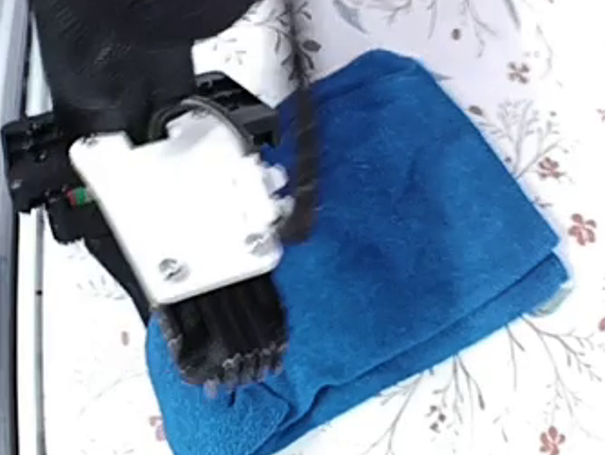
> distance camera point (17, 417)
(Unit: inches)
12.3 in.
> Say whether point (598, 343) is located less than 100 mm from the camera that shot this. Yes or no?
no
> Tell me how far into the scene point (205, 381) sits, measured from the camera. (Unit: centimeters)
The camera is 16.3 cm from point (205, 381).
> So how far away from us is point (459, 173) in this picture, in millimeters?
298 mm from the camera.
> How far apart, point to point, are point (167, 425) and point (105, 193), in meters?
roughly 0.129 m
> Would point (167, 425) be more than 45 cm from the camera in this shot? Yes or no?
no
